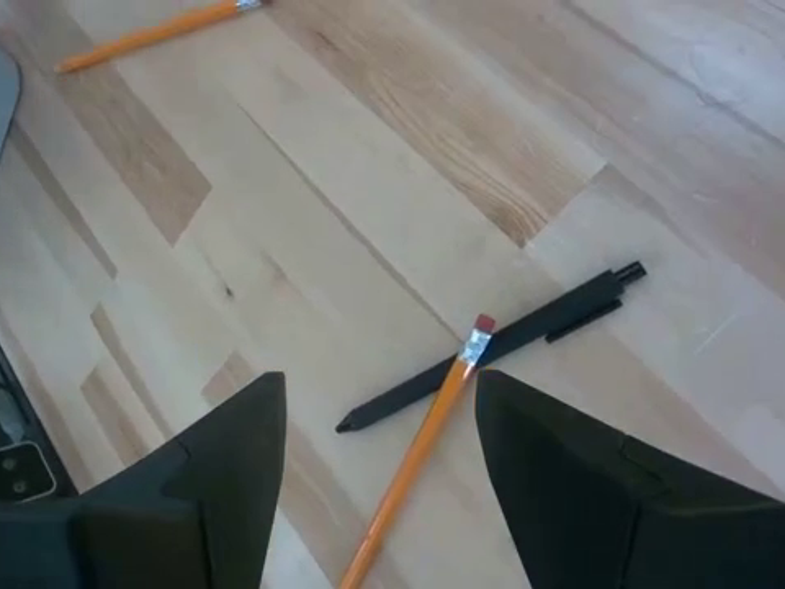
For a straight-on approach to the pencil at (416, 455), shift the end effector 26 mm right and 86 mm down.
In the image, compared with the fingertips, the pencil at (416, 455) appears lower.
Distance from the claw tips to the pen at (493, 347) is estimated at 114 mm.
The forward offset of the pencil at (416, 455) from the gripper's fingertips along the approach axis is 92 mm.
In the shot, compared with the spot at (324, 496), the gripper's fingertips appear higher.
